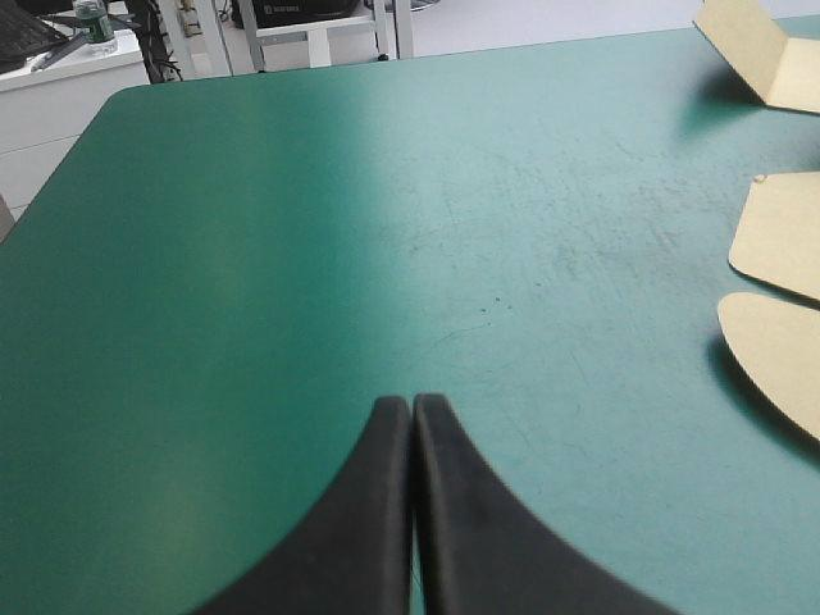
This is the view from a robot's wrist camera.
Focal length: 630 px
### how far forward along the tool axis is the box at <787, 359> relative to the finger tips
approx. 20.0 cm

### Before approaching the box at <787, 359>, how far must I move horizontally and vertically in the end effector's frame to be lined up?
20.4 cm to the right / 9.0 cm down

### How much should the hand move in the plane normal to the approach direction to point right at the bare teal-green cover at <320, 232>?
6.1 cm to the left / 6.5 cm down

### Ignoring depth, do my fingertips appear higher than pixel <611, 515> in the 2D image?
yes

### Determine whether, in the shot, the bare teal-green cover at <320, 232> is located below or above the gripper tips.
above

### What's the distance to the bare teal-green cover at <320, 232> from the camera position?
approx. 47.1 cm

